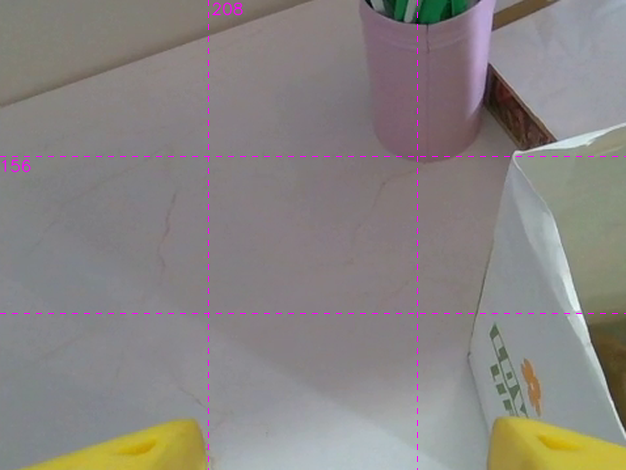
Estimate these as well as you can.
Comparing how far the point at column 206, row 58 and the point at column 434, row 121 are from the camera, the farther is the point at column 206, row 58.
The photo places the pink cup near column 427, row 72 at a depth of 39.6cm.
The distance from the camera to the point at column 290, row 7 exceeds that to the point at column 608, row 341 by 30.7cm.
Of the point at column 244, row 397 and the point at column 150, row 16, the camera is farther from the point at column 150, row 16.
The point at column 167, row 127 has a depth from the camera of 57.6cm.
